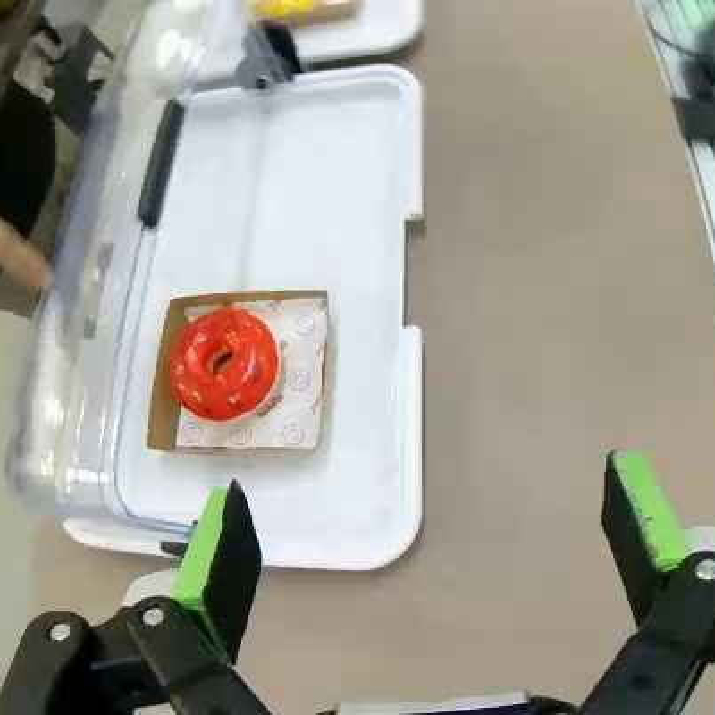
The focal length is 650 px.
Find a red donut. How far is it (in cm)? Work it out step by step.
Location: (224, 358)
Edge pixels: (193, 412), (256, 317)
Apparent size = √((256 − 193)² + (412 − 317)²) = 114 px
True size ≈ 9.0 cm
Depth = focal length × true size ÷ apparent size = 650 × 9.0 ÷ 114 = 51.3 cm
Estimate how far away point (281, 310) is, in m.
0.53
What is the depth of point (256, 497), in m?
0.47
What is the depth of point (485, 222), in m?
0.54
